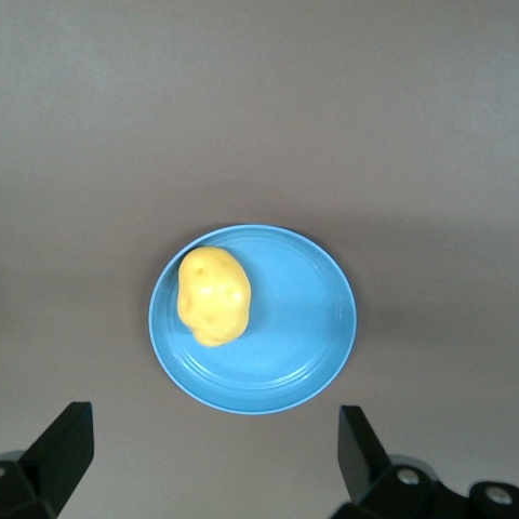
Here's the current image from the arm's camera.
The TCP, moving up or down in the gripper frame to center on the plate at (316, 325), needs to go 0.035 m down.
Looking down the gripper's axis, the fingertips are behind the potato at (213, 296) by 0.204 m.
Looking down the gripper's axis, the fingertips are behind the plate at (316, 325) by 0.254 m.
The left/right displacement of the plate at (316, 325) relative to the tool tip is 0.083 m to the right.
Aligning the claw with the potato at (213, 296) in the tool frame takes 0.017 m to the left and 0.005 m up.
